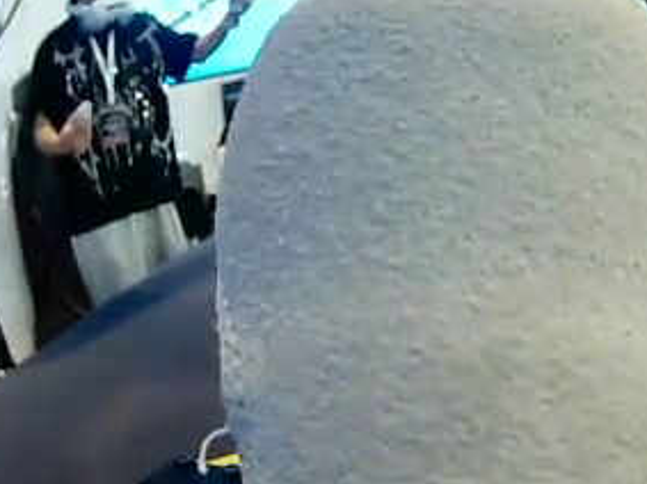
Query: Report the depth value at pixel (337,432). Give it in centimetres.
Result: 4.7
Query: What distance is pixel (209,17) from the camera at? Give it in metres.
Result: 1.761
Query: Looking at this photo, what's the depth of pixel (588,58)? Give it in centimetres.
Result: 4.3
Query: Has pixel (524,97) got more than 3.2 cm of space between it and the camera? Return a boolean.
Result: True
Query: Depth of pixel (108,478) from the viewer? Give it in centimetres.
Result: 17.4
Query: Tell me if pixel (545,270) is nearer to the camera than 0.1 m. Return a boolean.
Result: True
